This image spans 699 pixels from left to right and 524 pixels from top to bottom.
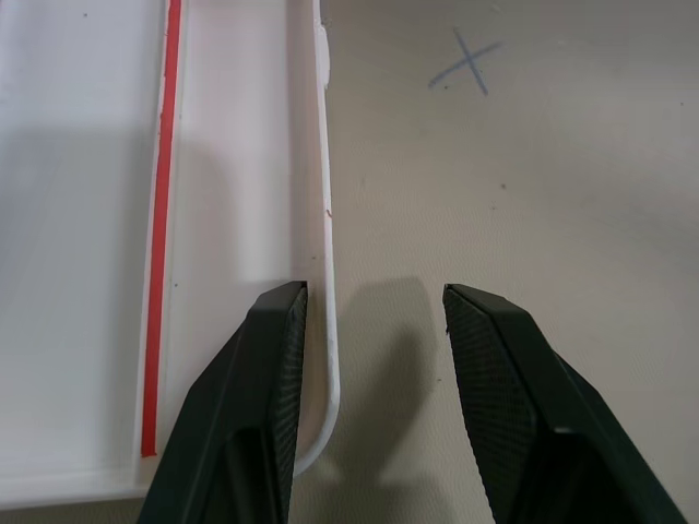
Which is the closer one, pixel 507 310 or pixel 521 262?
pixel 507 310

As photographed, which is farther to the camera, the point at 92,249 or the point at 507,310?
the point at 92,249

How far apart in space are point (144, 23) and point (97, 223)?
0.07 metres

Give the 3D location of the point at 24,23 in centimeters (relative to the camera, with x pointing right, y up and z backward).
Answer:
(-9.5, 7.1, -12.5)

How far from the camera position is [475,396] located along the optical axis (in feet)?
0.28

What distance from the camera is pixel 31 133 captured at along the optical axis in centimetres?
11.4

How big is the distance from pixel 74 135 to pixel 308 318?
0.08 m

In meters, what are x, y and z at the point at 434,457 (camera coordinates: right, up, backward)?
(0.020, -0.045, -0.100)

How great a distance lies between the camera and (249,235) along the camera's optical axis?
0.11 m

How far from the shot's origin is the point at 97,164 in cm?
11.3

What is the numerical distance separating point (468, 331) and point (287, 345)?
0.123 feet

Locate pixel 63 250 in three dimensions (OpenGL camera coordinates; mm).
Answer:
(-70, 3, -105)

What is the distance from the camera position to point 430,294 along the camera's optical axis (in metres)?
0.11

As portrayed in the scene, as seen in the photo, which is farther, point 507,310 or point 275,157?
point 275,157

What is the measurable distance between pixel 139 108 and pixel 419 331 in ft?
0.33

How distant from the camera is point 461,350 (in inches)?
3.67

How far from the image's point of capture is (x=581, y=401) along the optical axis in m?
0.06

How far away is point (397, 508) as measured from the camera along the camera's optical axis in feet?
0.31

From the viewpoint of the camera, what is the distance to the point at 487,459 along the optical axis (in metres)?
0.08

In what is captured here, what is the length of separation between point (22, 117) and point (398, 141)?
104 mm

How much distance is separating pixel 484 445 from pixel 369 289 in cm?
4.6
